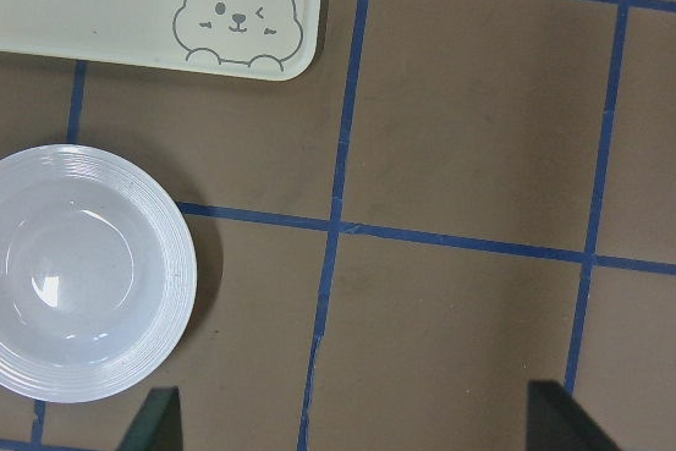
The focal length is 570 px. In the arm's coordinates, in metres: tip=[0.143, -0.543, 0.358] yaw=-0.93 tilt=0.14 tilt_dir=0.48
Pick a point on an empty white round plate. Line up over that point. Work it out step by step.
Empty white round plate: at (65, 274)
Where the gripper would land: (315, 266)
Gap right in the image ≈ -0.224 m
Gap up in the image ≈ 0.000 m
Image right, in the arm's axes = (cos(yaw), sin(yaw)) = (cos(-0.93), sin(-0.93)) = (0.598, -0.802)
Image up, in the arm's axes = (-sin(yaw), cos(yaw)) = (0.802, 0.598)
Move = gap right * image right + gap up * image up = -0.224 * (0.598, -0.802) + 0.000 * (0.802, 0.598) = (-0.134, 0.180) m
Target = tip + move = (0.143, -0.543) + (-0.134, 0.180) = (0.009, -0.363) m
Distance to move = sqrt((-0.134)^2 + 0.180^2) = 0.224 m
Lined up before moving (within 0.02 m)? 0.224 >= 0.02, so no
